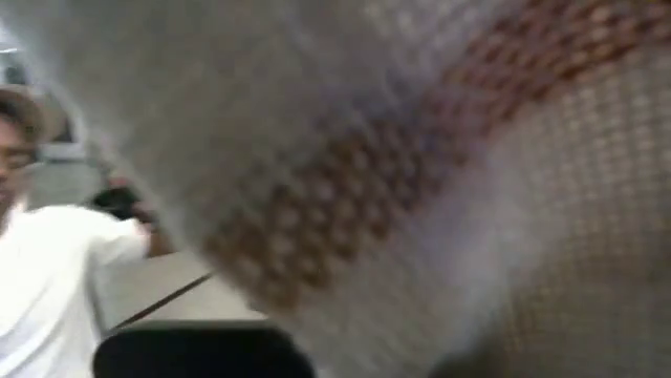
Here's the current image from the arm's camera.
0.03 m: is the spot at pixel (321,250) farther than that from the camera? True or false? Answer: True.
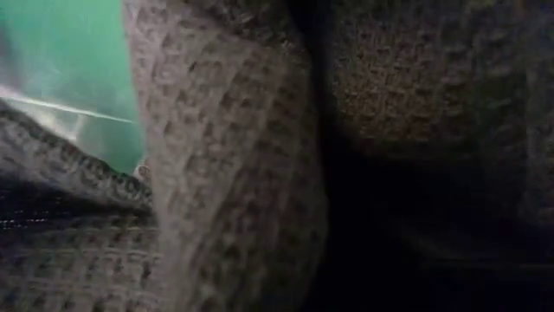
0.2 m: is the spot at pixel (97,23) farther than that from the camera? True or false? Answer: False.
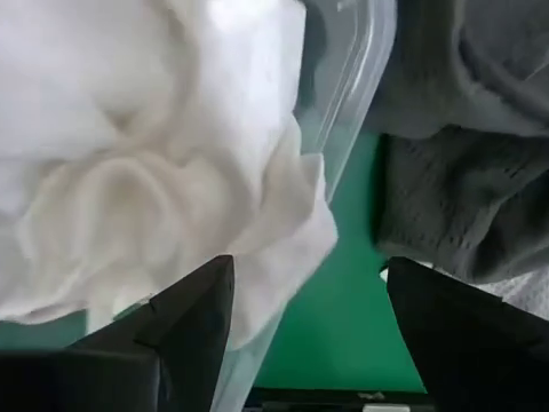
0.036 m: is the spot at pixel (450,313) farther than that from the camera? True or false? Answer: True.
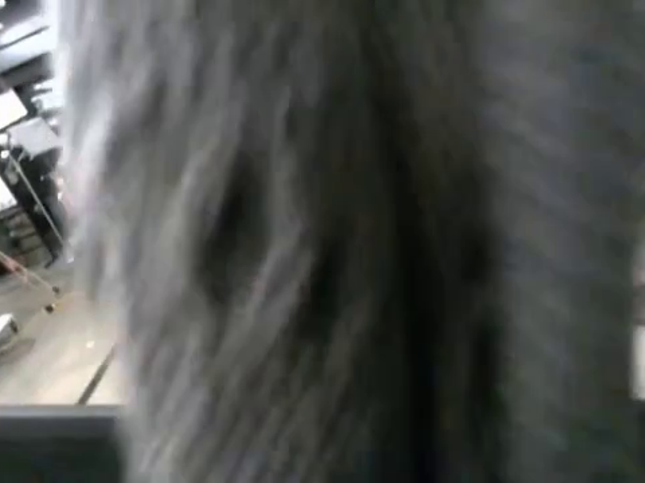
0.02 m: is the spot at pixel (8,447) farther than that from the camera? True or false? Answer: True.
